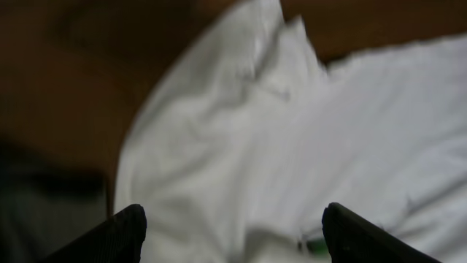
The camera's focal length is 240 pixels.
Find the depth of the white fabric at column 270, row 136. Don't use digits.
Twenty-six centimetres
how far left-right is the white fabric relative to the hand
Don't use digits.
Right: four centimetres
